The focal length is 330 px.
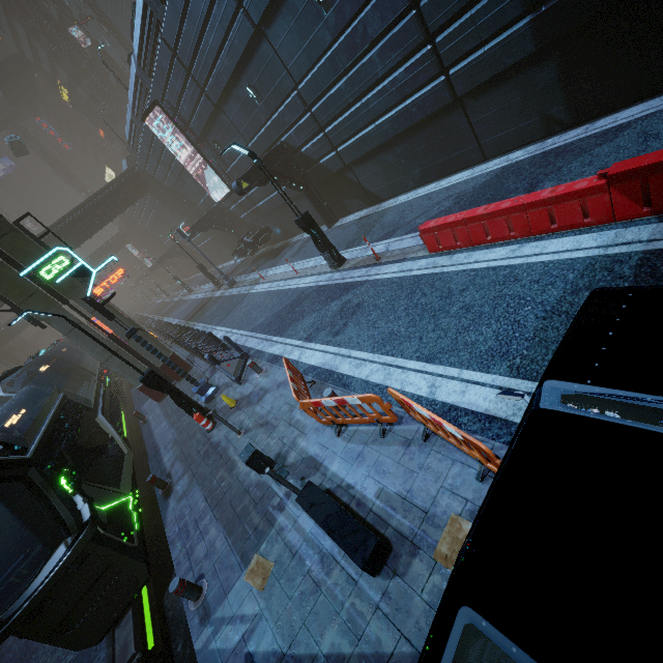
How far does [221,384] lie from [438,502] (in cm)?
978

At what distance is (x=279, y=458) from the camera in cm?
732

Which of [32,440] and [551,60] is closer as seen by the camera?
[32,440]

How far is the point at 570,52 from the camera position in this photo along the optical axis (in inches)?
330

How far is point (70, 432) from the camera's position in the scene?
9.77 meters

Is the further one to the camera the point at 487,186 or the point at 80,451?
the point at 487,186

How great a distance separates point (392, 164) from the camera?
14156 mm

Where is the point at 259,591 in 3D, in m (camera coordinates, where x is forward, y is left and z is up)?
(5.30, 1.15, -4.15)

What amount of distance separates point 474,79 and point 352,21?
4.70 meters

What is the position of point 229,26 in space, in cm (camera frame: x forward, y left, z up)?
(1357, 418, 1249)

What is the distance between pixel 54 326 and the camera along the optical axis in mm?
13461

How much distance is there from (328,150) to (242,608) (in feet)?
53.8

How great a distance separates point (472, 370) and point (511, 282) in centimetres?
223

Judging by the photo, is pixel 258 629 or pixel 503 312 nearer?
pixel 258 629

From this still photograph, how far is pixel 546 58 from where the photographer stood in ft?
28.6

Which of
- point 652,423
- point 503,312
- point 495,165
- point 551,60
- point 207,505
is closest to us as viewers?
point 652,423

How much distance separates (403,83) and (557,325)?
10187mm

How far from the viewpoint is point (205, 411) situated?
35.1 feet

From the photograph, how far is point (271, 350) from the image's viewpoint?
11781 millimetres

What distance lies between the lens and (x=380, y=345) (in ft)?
26.0

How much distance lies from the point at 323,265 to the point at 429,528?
39.1ft

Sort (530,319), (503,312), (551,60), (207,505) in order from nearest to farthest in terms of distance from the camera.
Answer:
(530,319)
(503,312)
(207,505)
(551,60)

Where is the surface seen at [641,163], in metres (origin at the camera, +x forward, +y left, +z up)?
(5.30, -4.96, 2.69)
